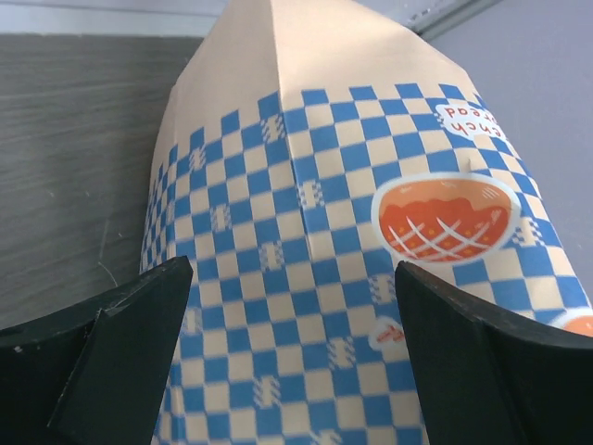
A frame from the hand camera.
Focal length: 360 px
Operator: Does the bag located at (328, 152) lie on the left-hand or right-hand side of the gripper?
Robot: The answer is right.
Operator: how much further does the gripper need to advance to be level with the bag
Robot: 4.8 centimetres or so.
